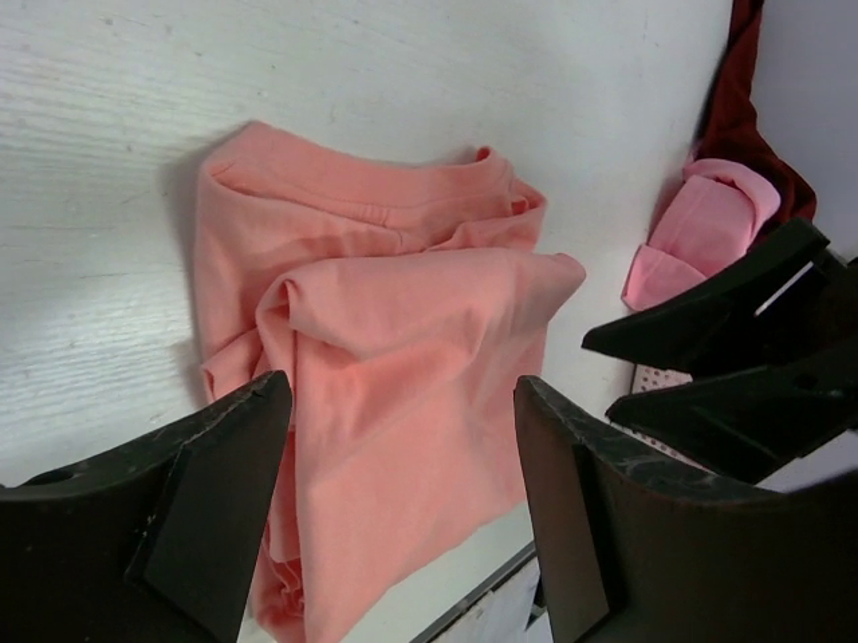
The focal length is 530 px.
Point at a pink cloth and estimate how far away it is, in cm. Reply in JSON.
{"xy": [389, 284], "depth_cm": 22.4}
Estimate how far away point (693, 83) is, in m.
0.559
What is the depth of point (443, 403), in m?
0.285
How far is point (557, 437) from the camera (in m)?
0.101
